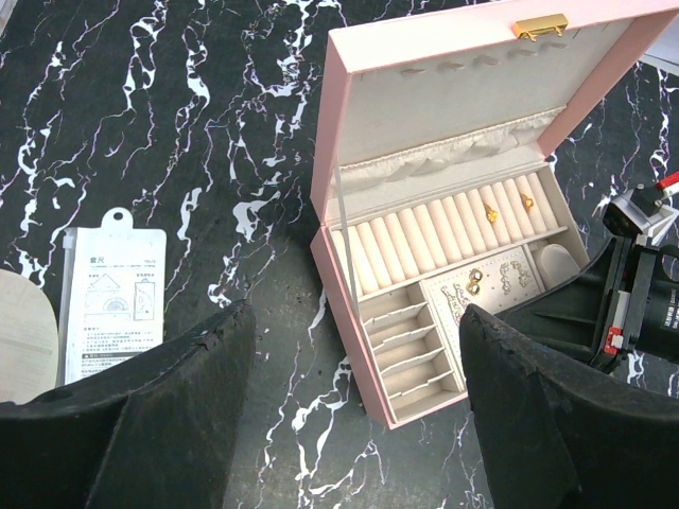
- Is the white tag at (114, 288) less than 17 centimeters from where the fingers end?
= Nope.
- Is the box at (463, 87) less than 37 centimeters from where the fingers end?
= Yep.
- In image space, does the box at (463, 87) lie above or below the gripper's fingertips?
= Above.
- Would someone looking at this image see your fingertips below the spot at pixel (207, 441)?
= Nope.
